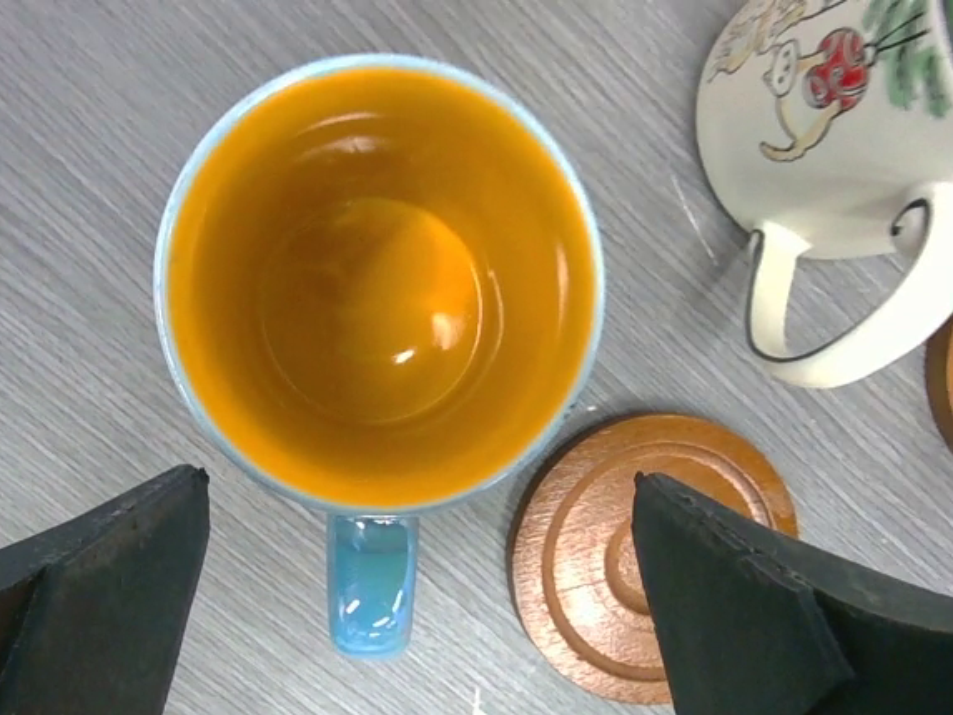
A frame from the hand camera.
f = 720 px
Right now, the brown coaster at <579, 597> is 5.4 inches from the gripper tips.
